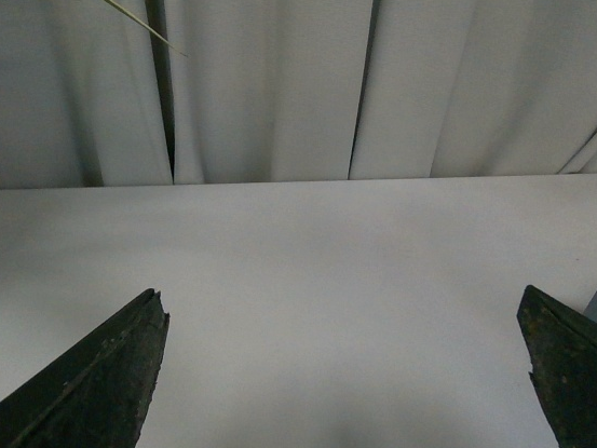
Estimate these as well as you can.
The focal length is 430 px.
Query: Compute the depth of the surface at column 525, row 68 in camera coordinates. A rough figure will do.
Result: around 0.47 meters
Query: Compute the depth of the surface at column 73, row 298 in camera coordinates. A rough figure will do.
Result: around 0.35 meters
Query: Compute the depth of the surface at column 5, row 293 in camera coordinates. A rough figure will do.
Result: around 0.35 meters
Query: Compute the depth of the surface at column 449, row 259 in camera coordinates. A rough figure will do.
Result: around 0.42 meters
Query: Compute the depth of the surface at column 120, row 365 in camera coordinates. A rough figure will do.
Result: around 0.08 meters
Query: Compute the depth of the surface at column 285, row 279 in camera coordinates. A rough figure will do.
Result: around 0.39 meters
